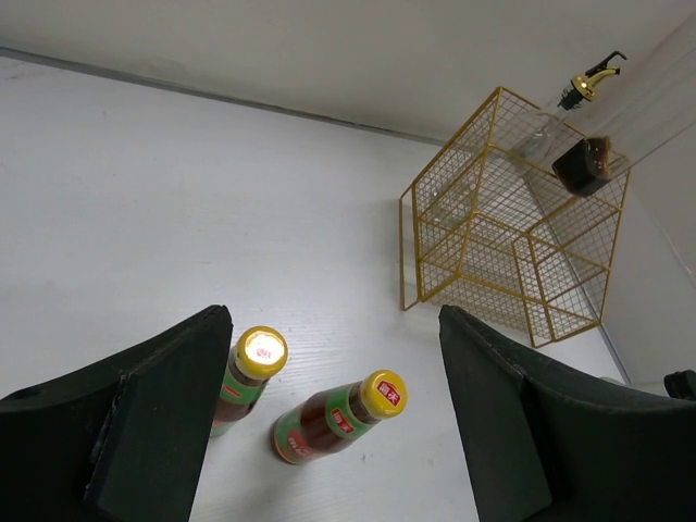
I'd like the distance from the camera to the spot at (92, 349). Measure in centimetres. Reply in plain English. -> The estimated depth of the spot at (92, 349) from the camera is 39.0 cm.
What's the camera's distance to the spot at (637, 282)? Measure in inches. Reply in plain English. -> In camera coordinates, the spot at (637, 282) has a depth of 32.2 in.
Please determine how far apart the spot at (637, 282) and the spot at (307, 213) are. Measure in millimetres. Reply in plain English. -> The segment joining the spot at (637, 282) and the spot at (307, 213) has a length of 665 mm.
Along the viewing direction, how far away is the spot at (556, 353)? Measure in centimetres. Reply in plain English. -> The depth of the spot at (556, 353) is 70.0 cm.
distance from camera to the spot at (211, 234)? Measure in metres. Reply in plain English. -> The spot at (211, 234) appears at a camera distance of 0.506 m.
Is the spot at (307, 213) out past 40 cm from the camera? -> Yes
